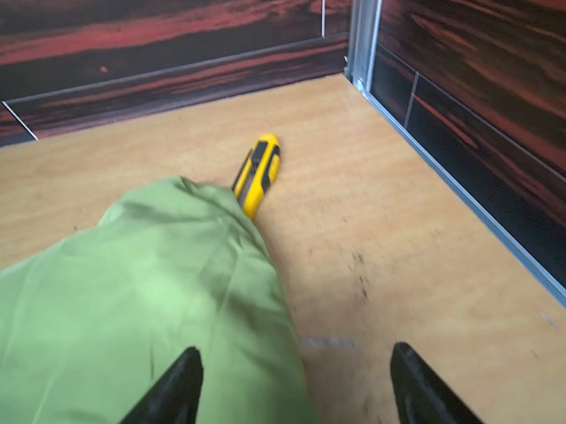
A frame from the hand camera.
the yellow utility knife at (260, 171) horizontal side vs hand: left
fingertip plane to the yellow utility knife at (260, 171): 0.19 m
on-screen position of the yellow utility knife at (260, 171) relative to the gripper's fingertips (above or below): above
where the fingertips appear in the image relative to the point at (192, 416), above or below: above
